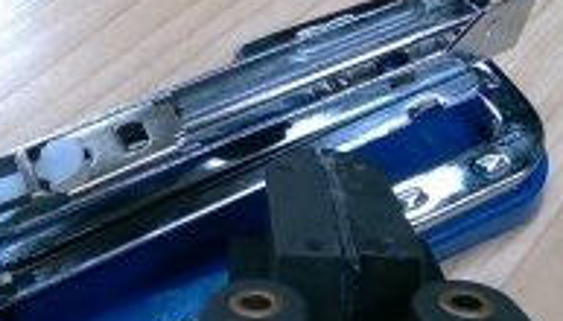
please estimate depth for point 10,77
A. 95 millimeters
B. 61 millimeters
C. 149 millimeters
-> C. 149 millimeters
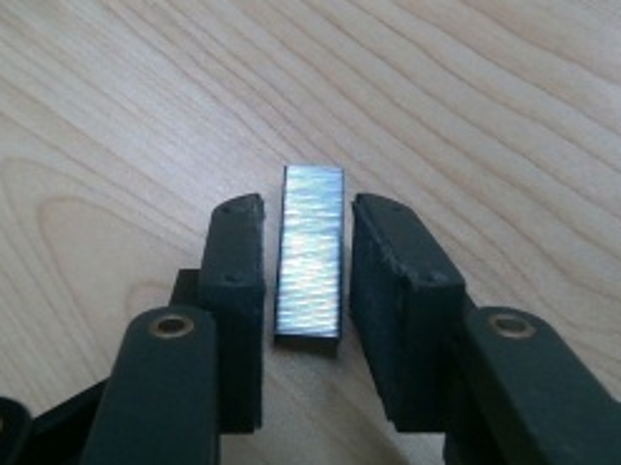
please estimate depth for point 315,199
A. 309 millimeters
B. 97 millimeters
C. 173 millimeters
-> B. 97 millimeters
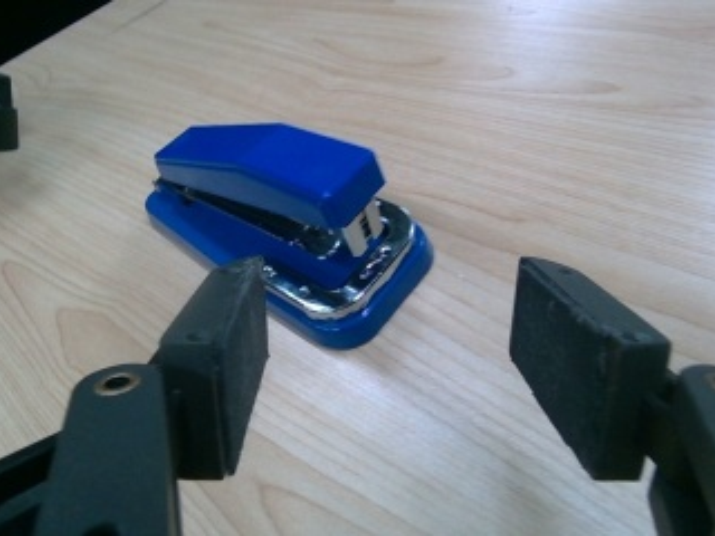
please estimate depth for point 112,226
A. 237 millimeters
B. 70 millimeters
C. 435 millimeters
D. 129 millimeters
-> A. 237 millimeters
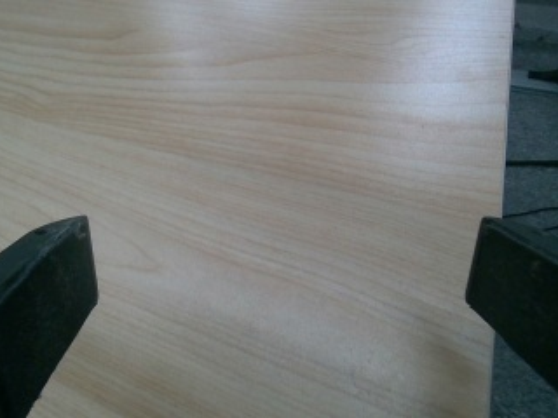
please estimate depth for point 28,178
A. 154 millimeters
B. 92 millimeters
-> A. 154 millimeters
